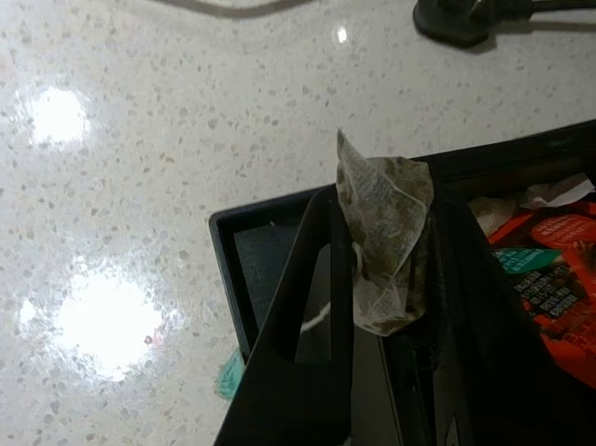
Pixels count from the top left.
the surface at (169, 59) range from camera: 24.9 cm
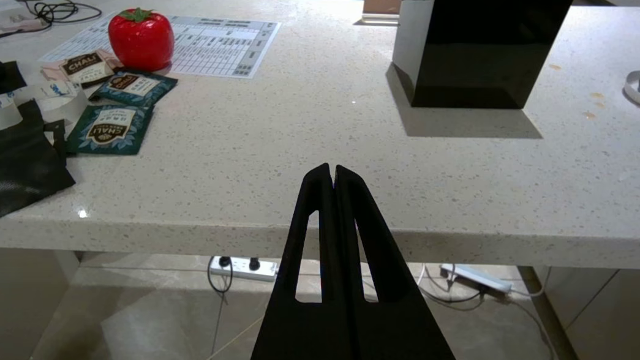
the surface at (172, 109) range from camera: 44.4 cm
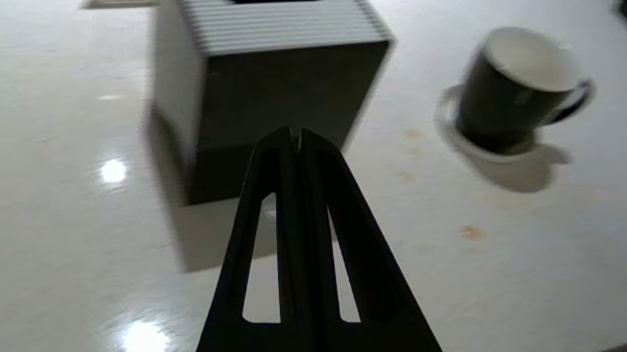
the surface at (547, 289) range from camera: 48.6 cm
